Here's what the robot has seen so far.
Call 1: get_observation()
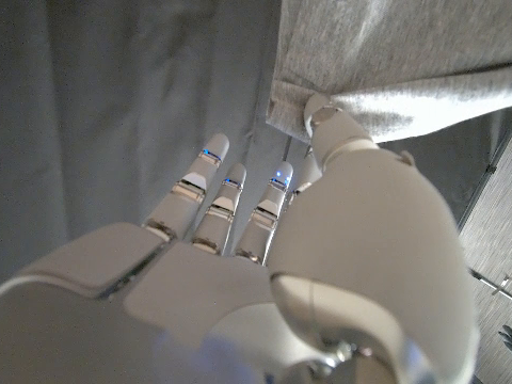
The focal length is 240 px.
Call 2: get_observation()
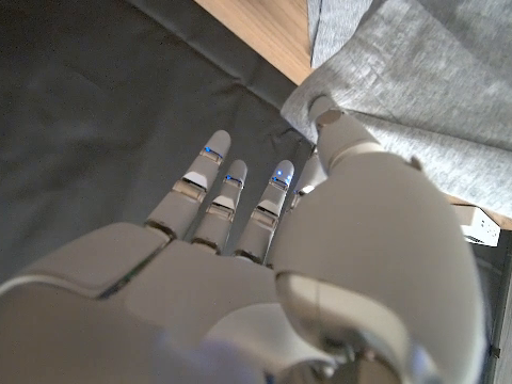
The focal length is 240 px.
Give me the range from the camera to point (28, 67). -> Approximately 234 mm.
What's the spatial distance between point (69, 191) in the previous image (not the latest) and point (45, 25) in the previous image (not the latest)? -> Approximately 207 mm.
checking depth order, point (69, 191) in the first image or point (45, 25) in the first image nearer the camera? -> Point (45, 25) in the first image.
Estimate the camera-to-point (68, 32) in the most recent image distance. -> Approximately 249 mm.
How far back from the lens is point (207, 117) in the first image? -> Approximately 417 mm.
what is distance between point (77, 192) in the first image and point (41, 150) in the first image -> Approximately 70 mm.
